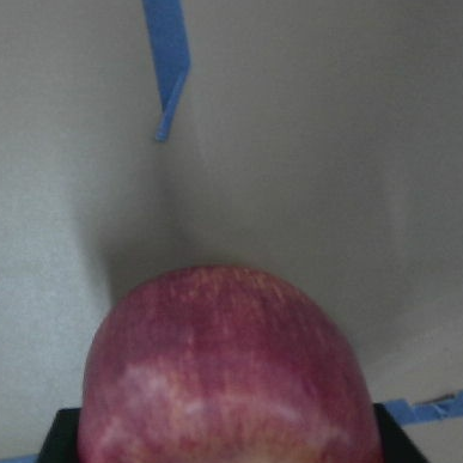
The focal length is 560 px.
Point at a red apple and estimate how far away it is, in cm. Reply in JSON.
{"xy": [226, 407], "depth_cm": 10.7}
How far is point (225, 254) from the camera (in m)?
0.164
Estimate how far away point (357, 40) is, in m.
0.146
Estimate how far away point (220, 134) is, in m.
0.154
